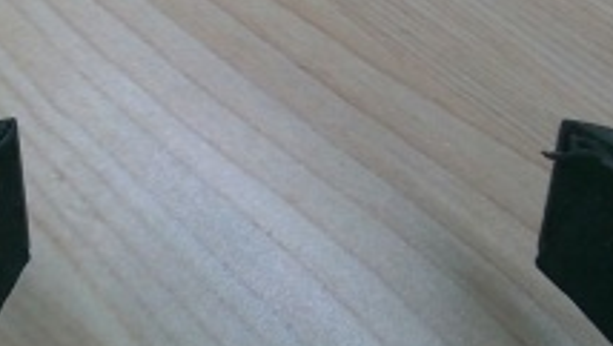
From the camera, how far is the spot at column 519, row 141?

about 13.6 centimeters

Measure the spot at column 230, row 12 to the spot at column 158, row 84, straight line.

about 2.7 centimeters

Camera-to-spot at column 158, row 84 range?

about 13.8 centimeters

